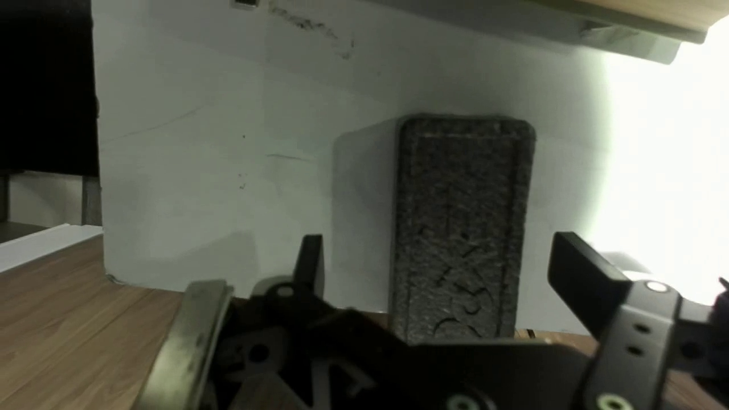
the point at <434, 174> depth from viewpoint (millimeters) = 176
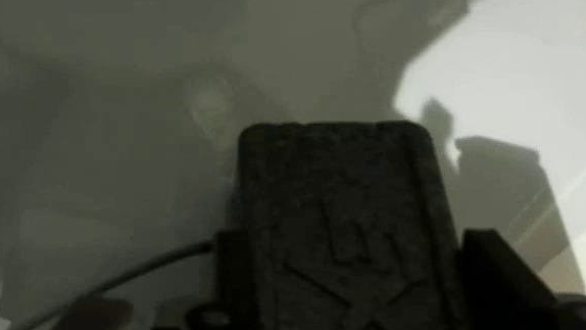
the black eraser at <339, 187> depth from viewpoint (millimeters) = 177
